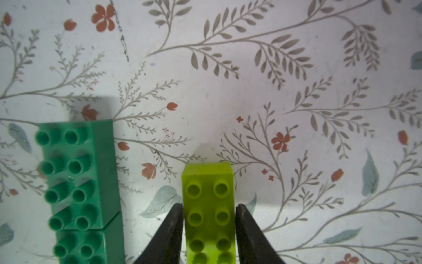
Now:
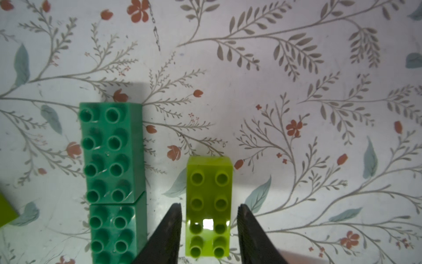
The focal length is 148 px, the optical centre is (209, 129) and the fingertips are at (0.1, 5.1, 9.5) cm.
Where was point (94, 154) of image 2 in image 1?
[58, 177]
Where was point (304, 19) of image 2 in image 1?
[288, 19]
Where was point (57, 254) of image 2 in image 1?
out of view
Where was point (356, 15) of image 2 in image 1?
[349, 10]
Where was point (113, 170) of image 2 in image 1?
[76, 196]
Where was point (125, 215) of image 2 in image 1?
[91, 243]
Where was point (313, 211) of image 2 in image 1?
[304, 231]
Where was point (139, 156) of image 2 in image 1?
[111, 175]
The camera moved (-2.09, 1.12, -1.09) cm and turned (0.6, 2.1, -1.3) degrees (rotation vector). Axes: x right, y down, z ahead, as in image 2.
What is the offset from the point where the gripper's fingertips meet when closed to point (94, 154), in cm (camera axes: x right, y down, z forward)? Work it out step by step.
In image 1: (58, 177)
Lens distortion: small
With the camera's turn undone = (58, 177) rotated by (-0.6, -2.1, 1.3) degrees = (45, 177)
Disparity in x = 45 - 94 = -49 px
Pixels from centre = 45 - 209 = -164 px
Depth = (focal length * move right - pixels from centre * move ahead) / disparity = (148 * (-2.09) - (-164) * (-1.09)) / (-49) = (-309.32 - 178.76) / (-49) = -488.08 / (-49) = 10.0 cm
Right of the camera = (x - centre x) * depth / focal length = (94 - 209) * 10.0 / 148 = -7.8 cm
Down from the camera = (y - centre y) * depth / focal length = (154 - 129) * 10.0 / 148 = 1.7 cm
Offset = (right, down, depth) - fingertips = (-7.8, 1.7, 10.0) - (0.1, 5.1, 9.5) = (-7.9, -3.4, 0.5) cm
Is that point where the fingertips would close? no
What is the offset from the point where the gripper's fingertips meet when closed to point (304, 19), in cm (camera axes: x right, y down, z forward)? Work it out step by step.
In image 1: (288, 19)
Lens distortion: small
With the camera's turn undone = (288, 19) rotated by (-0.6, -2.1, 1.3) degrees = (283, 25)
Disparity in x = 283 - 304 = -21 px
Pixels from centre = 283 - 209 = 74 px
Depth = (focal length * move right - pixels from centre * move ahead) / disparity = (148 * (-2.09) - 74 * (-1.09)) / (-21) = (-309.32 - (-80.66)) / (-21) = -228.66 / (-21) = 10.9 cm
Right of the camera: about 7.0 cm
Down from the camera: about -7.5 cm
Offset = (right, down, depth) - fingertips = (7.0, -7.5, 10.9) - (0.1, 5.1, 9.5) = (6.9, -12.6, 1.4) cm
Is that point where the fingertips would close? no
